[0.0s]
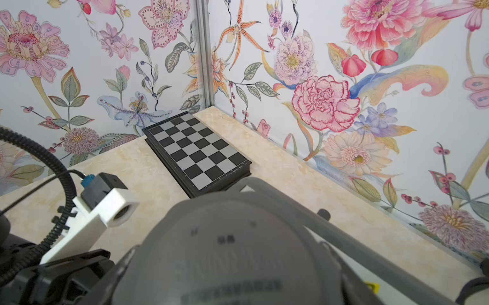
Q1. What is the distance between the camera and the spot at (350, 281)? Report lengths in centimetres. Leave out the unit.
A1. 7.8

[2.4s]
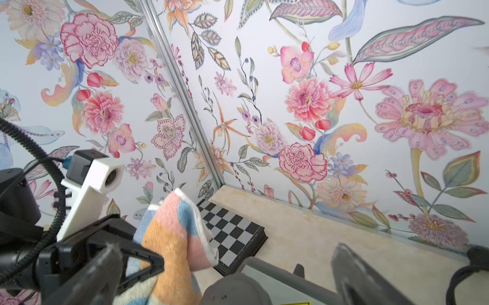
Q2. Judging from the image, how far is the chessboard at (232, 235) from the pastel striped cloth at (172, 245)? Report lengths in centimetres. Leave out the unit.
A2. 46.8

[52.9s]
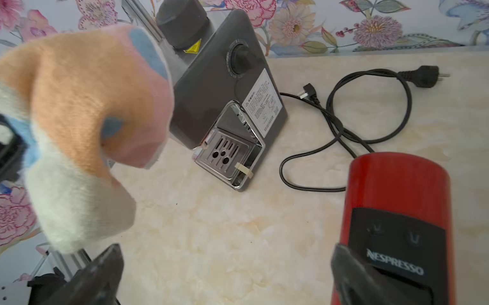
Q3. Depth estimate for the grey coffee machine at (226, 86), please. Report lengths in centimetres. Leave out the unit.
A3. 32.8

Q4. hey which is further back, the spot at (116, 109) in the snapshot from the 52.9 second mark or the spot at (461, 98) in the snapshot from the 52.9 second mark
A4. spot at (461, 98) in the snapshot from the 52.9 second mark

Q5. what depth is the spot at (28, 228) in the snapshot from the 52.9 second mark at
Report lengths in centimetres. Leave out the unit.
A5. 62.6

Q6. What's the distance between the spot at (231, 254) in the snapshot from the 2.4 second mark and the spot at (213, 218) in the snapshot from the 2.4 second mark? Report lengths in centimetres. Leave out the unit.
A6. 17.7

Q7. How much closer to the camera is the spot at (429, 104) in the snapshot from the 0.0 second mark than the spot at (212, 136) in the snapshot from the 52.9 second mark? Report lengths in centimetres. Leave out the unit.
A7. 16.6

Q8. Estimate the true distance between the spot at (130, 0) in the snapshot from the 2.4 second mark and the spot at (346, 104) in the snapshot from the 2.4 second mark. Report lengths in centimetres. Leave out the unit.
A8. 76.4

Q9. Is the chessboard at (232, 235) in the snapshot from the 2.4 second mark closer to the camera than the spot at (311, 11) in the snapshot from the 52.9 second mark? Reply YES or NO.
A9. NO

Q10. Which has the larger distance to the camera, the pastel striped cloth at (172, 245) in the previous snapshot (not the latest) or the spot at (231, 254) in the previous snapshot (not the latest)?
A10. spot at (231, 254) in the previous snapshot (not the latest)

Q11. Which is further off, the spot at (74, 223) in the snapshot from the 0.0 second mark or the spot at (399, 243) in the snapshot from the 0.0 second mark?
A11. spot at (399, 243) in the snapshot from the 0.0 second mark

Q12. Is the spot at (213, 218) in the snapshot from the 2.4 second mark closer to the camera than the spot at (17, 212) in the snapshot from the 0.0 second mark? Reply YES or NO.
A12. NO

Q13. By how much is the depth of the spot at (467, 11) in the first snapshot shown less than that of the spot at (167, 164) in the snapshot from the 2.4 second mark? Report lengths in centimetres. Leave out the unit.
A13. 53.2

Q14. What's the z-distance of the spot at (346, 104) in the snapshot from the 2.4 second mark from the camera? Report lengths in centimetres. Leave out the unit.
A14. 49.1

